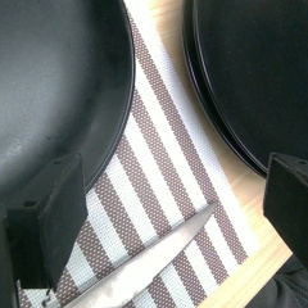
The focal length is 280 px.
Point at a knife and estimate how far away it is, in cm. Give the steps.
Pixel: (145, 263)
Opposite edges: (138, 253), (155, 277)
Span in pixels = sqrt((155 - 138)^2 + (277 - 253)^2) = 29 px
Real span: about 1.8 cm
Distance = focal length * real span / span in pixels = 280 * 1.8 / 29 = 17.4 cm
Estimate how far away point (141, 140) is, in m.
0.185
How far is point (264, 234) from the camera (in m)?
0.224
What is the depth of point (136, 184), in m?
0.179
